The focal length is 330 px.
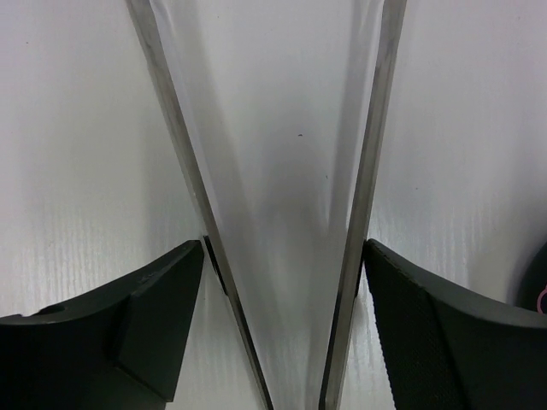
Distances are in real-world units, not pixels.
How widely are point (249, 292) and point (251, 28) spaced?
0.119 meters

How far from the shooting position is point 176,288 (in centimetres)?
11.7

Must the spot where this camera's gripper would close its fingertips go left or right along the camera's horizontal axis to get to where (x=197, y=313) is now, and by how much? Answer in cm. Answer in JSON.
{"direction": "left", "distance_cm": 3.7}

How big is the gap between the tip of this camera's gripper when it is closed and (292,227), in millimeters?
11

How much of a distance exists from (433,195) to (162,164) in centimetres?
12.5

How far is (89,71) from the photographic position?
146mm

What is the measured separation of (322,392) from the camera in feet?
0.502

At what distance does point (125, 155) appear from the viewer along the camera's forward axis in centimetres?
14.7

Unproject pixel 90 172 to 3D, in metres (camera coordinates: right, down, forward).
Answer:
(-0.083, -0.015, 0.146)

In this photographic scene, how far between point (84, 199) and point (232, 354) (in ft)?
0.314

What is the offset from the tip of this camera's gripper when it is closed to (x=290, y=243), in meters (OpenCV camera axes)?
(0.005, -0.002, 0.002)

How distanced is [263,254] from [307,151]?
2.00 inches

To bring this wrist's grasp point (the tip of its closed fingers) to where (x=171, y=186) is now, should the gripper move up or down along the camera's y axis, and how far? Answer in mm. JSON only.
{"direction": "up", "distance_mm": 28}

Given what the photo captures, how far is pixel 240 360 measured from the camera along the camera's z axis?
151 millimetres

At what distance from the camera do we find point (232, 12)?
150 mm

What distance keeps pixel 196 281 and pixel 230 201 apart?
0.124 ft

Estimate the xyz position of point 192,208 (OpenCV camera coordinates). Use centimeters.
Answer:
(-3.8, 0.1, 14.9)

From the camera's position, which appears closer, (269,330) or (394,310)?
(394,310)

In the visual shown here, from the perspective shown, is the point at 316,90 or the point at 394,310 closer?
the point at 394,310

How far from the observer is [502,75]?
0.157 meters

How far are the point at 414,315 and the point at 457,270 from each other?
3.12 inches

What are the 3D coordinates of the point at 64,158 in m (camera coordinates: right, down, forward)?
(-0.094, -0.021, 0.145)

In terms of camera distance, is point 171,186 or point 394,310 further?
point 171,186

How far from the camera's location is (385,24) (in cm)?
15.4

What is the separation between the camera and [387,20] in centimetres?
15.4
